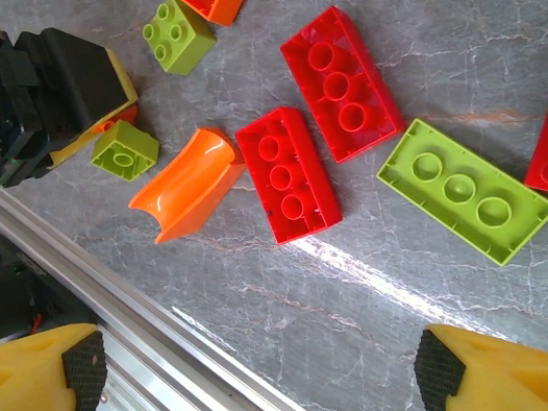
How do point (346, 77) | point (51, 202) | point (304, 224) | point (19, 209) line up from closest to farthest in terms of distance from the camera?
point (346, 77) → point (304, 224) → point (51, 202) → point (19, 209)

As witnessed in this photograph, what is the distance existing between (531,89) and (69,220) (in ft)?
1.123

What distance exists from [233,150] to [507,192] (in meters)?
0.140

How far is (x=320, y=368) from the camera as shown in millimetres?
238

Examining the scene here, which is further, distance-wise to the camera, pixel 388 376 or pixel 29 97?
pixel 388 376

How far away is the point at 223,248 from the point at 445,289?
0.431 feet

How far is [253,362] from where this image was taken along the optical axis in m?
0.264

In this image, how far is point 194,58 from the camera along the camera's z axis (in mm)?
243

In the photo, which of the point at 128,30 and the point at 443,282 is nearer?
the point at 443,282

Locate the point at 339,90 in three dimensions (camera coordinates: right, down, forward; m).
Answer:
(0.030, -0.054, 0.188)

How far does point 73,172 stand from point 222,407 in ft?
0.719

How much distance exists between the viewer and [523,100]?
6.55 inches

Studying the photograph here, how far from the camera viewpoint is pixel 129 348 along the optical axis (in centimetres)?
33.0

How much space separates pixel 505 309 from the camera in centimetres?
18.3

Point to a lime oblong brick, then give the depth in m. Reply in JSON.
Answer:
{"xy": [465, 191], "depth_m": 0.175}

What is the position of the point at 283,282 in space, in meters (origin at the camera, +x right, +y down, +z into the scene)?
(0.006, 0.045, 0.242)

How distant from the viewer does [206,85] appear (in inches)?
9.75

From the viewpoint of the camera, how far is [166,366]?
1.015ft
